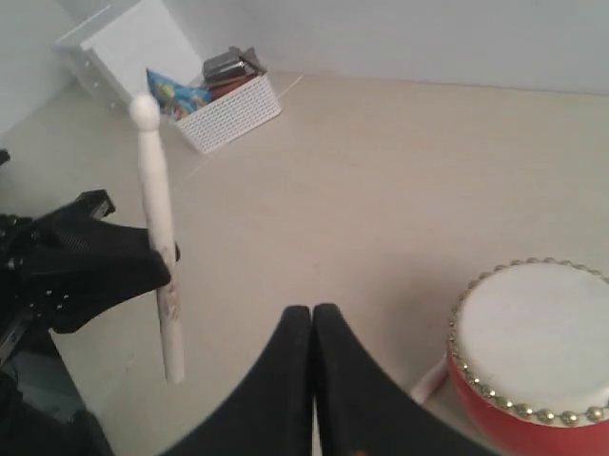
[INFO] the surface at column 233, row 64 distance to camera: 99 centimetres.
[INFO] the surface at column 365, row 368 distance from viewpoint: 9 centimetres.
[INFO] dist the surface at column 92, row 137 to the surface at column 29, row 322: 119 centimetres.
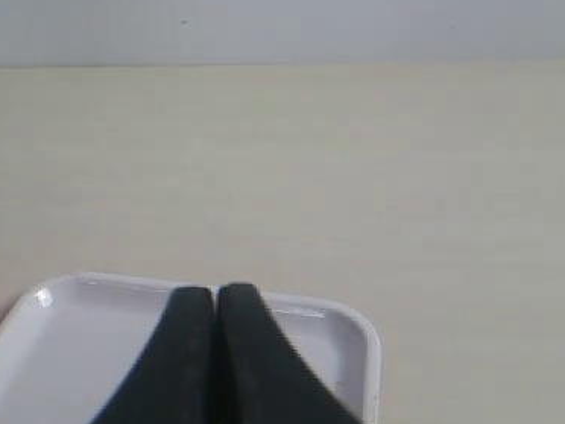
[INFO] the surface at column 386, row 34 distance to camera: 68 centimetres.
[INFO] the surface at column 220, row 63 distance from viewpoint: 71 centimetres.
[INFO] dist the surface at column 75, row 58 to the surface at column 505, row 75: 40 centimetres.
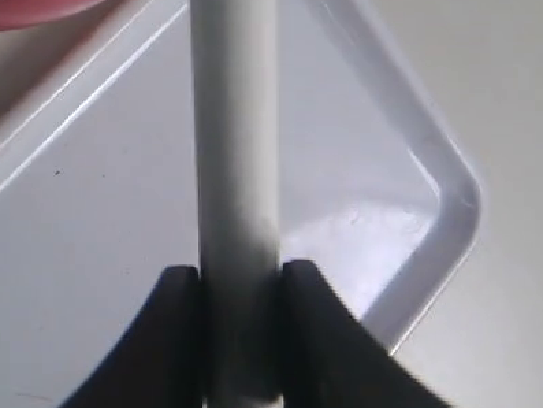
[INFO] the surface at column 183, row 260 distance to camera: 26 centimetres.
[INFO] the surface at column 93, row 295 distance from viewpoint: 24 centimetres.
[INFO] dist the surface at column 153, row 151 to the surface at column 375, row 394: 18 centimetres.
